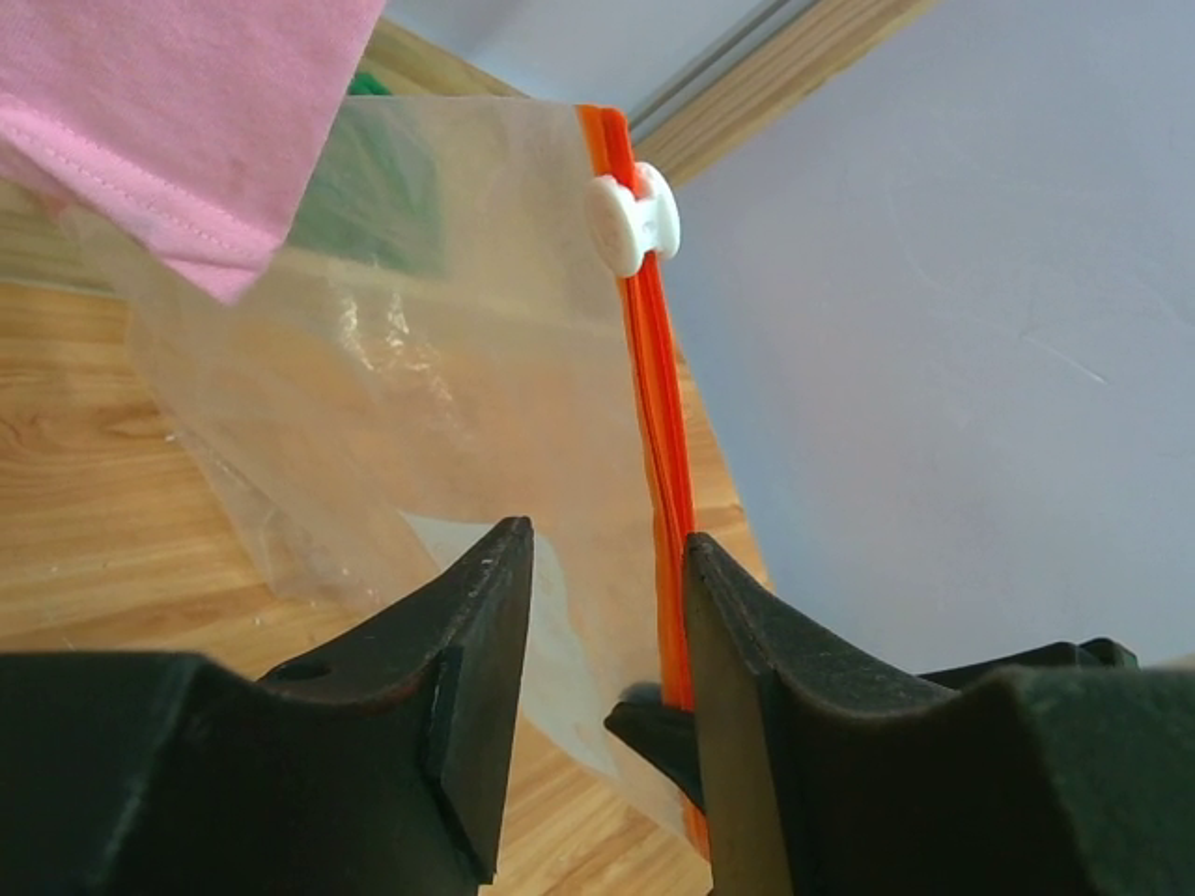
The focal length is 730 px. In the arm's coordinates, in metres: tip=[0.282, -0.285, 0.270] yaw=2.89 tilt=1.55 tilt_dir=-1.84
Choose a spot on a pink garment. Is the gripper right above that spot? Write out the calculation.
Pink garment: pixel (176, 116)
Going straight down, the gripper lands at: (146, 763)
Error right in the picture: about -0.103 m, after correcting for the viewing angle (in raw pixels, the point is right of the landing spot)
Error up in the picture: about 0.075 m
Picture right, in the arm's axes = (cos(yaw), sin(yaw)) = (cos(2.89), sin(2.89)) = (-0.969, 0.249)
Picture up, in the arm's axes = (-sin(yaw), cos(yaw)) = (-0.249, -0.969)
Move = error right * picture right + error up * picture up = -0.103 * (-0.969, 0.249) + 0.075 * (-0.249, -0.969) = (0.081, -0.098) m
Target = tip + move = (0.282, -0.285) + (0.081, -0.098) = (0.363, -0.383) m
Length of the move = sqrt(0.081^2 + (-0.098)^2) = 0.127 m
Lined up (within 0.02 m)? 0.127 >= 0.02, so no
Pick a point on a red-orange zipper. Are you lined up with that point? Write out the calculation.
Red-orange zipper: pixel (678, 486)
Going straight down, the gripper lands at: (146, 763)
Error right in the picture: about 0.006 m
Error up in the picture: about 0.011 m
Picture right, in the arm's axes = (cos(yaw), sin(yaw)) = (cos(2.89), sin(2.89)) = (-0.969, 0.249)
Picture up, in the arm's axes = (-sin(yaw), cos(yaw)) = (-0.249, -0.969)
Move = error right * picture right + error up * picture up = 0.006 * (-0.969, 0.249) + 0.011 * (-0.249, -0.969) = (-0.009, -0.009) m
Target = tip + move = (0.282, -0.285) + (-0.009, -0.009) = (0.273, -0.294) m
Length of the move = sqrt((-0.009)^2 + (-0.009)^2) = 0.013 m
Lined up (within 0.02 m)? 0.013 < 0.02, so yes
